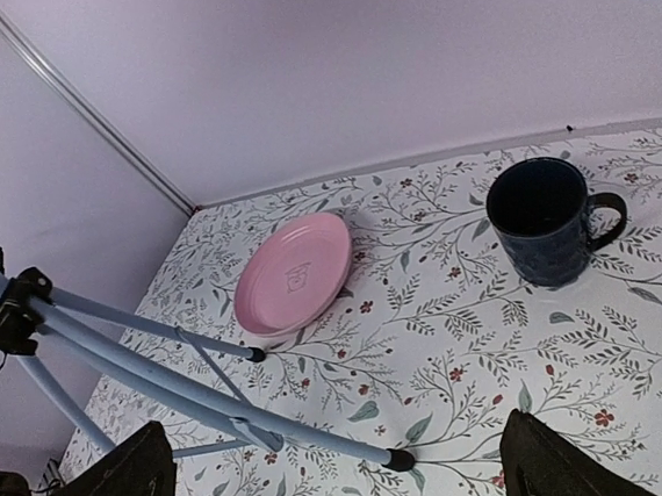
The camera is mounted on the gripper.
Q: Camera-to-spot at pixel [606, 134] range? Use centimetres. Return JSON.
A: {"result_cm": 37.8}
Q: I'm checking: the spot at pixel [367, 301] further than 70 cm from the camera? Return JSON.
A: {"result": false}
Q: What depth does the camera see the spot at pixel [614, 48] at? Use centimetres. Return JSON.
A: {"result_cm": 32.2}
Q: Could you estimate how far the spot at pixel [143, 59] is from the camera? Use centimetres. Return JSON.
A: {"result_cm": 61.2}
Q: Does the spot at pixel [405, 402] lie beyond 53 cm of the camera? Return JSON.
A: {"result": false}
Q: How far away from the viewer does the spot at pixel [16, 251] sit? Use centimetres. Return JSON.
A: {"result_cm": 67.0}
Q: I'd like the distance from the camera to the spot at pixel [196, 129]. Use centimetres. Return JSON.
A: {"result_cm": 72.8}
